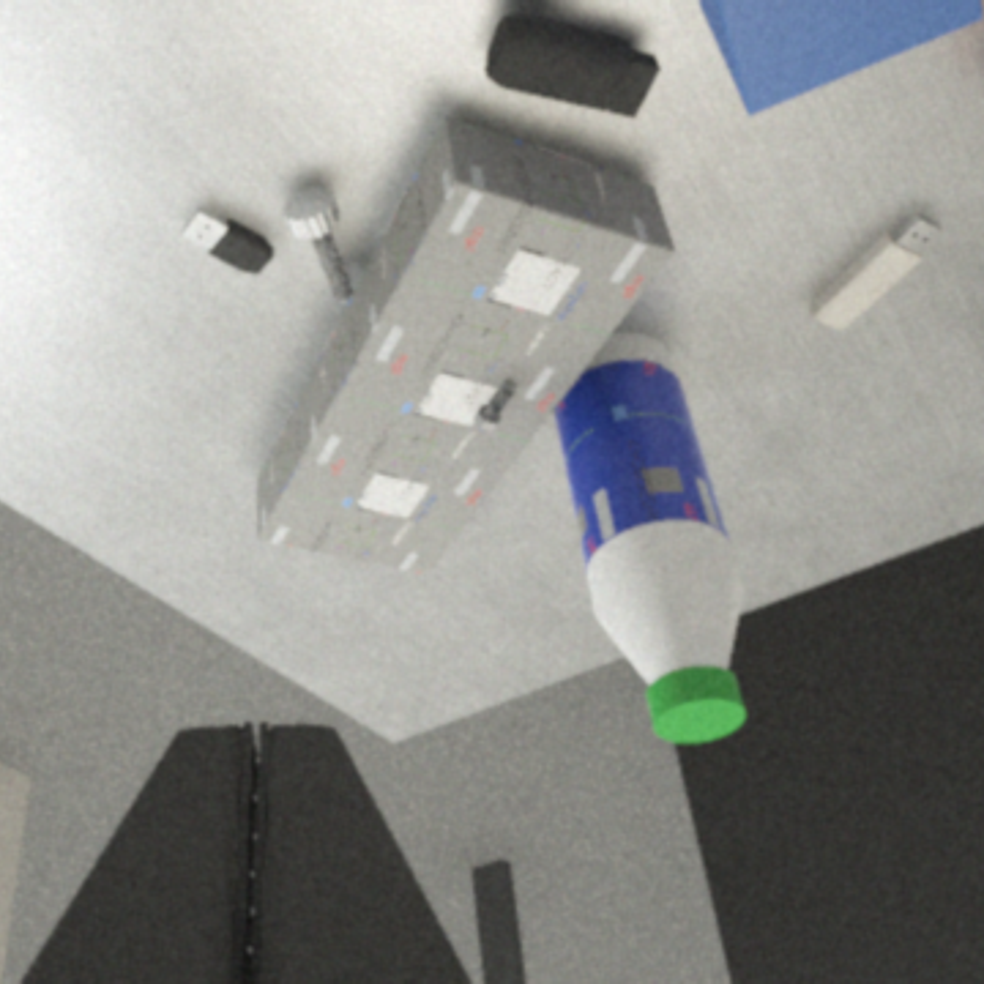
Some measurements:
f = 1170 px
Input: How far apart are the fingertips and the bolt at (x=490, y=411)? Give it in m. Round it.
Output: 0.33m in a straight line.
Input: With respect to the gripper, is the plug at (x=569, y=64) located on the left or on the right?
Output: Right for the plug at (x=569, y=64).
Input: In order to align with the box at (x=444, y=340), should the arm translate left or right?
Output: Right, judging by the image.
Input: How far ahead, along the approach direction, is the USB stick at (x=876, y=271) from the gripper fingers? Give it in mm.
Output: Approx. 285mm.
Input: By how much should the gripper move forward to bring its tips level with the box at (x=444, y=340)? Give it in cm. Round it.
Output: 25cm forward.
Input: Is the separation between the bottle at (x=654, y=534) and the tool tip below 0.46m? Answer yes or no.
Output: Yes.
